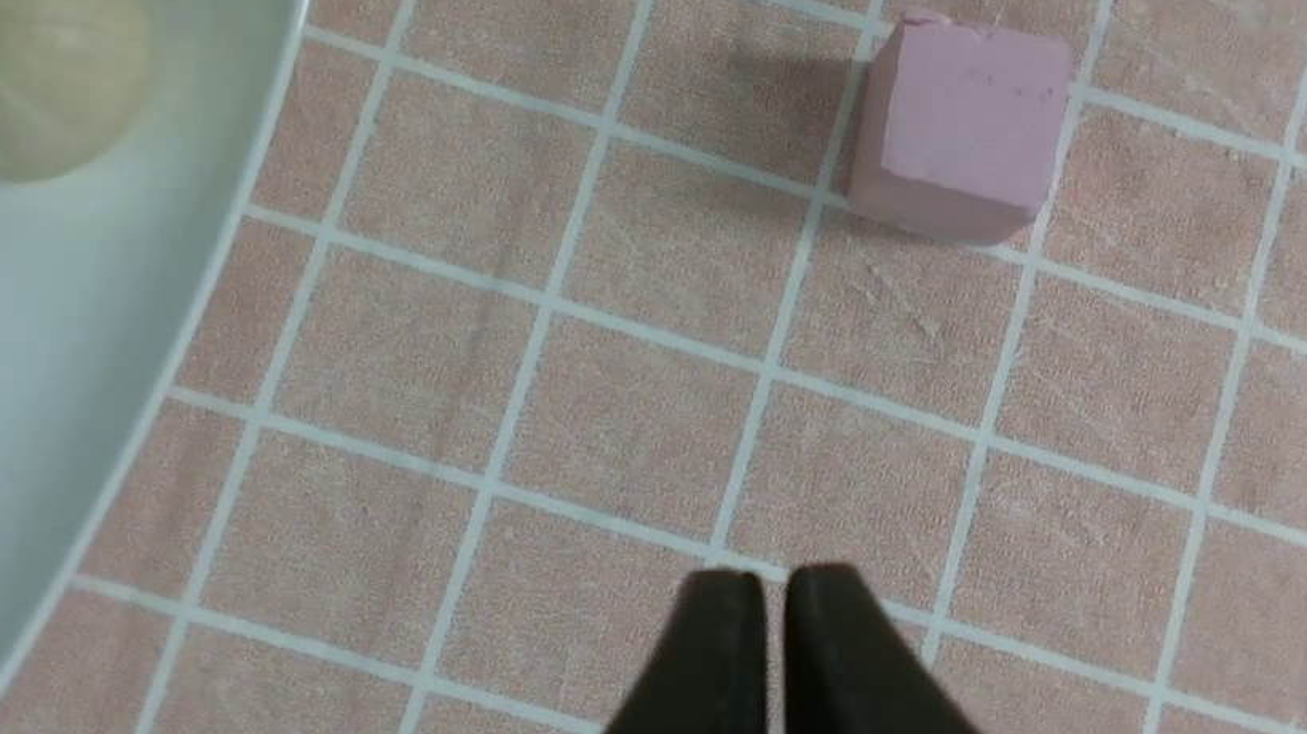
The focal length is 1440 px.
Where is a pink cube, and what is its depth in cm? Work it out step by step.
Location: (964, 112)
Opposite edges: (936, 237), (982, 28)
Size in pixels = sqrt((982 - 936)^2 + (237 - 28)^2) = 214 px
Real size: about 4.4 cm
Depth = focal length * real size / size in pixels = 1440 * 4.4 / 214 = 29.6 cm
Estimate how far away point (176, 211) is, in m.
0.291
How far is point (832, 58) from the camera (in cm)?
31.8
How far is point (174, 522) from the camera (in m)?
0.290
